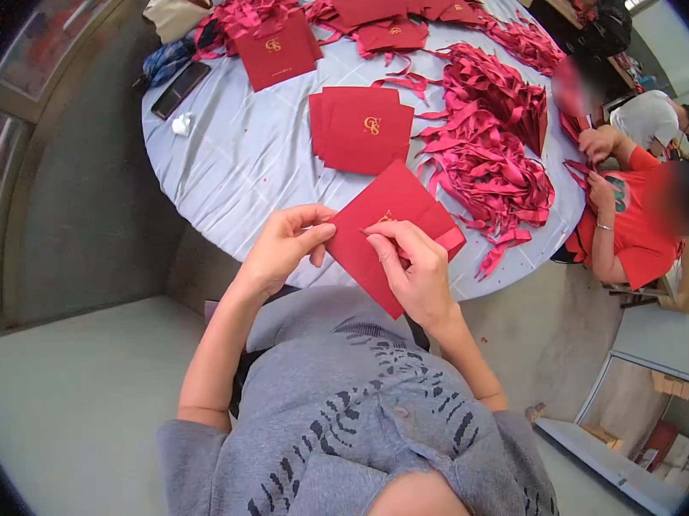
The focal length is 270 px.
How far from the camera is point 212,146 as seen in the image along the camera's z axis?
1.488 ft

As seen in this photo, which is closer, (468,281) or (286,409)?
(286,409)

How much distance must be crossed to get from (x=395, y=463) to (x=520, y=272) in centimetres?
51.1

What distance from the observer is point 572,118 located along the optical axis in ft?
1.48

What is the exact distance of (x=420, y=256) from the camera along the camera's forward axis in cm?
23.2

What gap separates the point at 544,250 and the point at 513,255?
10.5 cm

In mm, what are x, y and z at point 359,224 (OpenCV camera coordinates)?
(16, -37, 293)

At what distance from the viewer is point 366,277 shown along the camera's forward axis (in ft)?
0.99

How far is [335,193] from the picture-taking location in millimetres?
462

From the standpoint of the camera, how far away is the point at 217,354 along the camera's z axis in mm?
250

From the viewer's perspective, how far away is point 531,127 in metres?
0.43

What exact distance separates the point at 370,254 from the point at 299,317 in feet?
0.45

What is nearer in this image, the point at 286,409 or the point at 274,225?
the point at 286,409

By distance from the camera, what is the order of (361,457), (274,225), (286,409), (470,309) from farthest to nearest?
(470,309)
(274,225)
(286,409)
(361,457)

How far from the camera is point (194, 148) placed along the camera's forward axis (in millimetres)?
454

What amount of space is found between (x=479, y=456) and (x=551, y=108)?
83.2cm

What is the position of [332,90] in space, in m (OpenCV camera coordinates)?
(-0.023, -0.296, 0.403)

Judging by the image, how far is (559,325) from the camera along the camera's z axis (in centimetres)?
125.8

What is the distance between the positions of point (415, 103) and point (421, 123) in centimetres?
5.8

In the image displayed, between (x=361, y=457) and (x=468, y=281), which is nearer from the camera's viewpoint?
(x=361, y=457)

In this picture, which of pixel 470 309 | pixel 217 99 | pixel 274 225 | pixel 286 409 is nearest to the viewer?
pixel 286 409

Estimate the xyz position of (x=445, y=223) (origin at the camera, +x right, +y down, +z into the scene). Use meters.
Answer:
(0.123, -0.042, 0.307)

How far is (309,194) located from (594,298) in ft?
7.18
